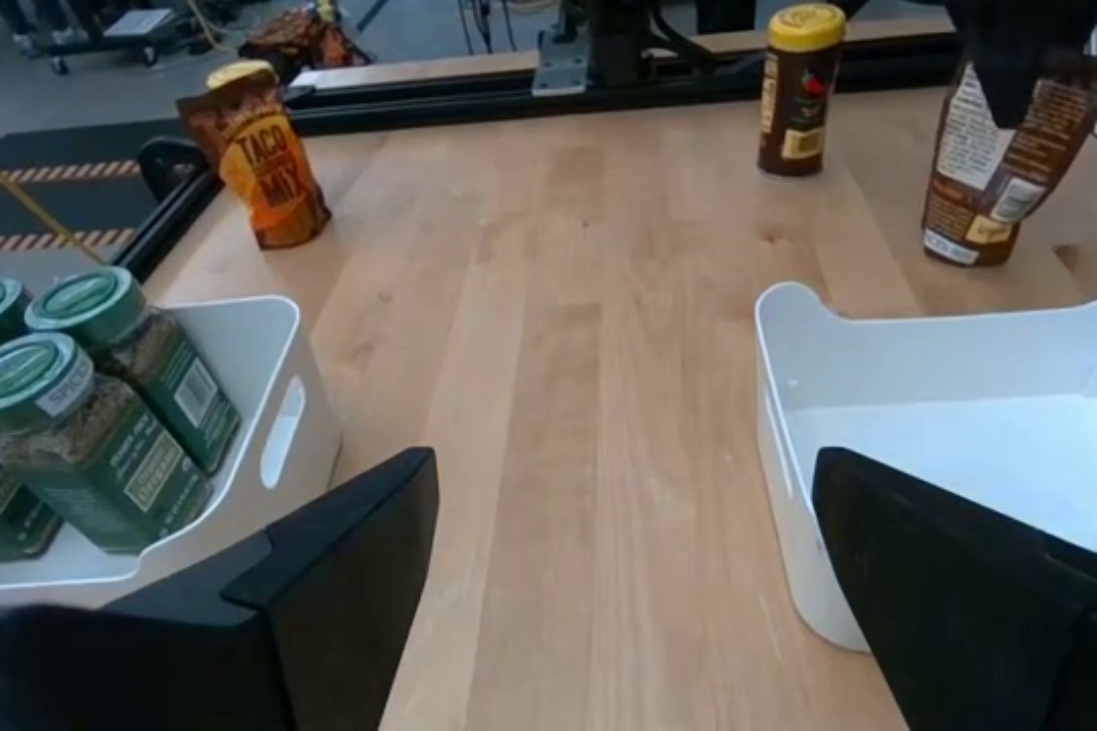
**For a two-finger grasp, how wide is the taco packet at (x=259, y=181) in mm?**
62 mm, roughly.

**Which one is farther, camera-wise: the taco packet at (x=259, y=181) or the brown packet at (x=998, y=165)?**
My answer is the taco packet.

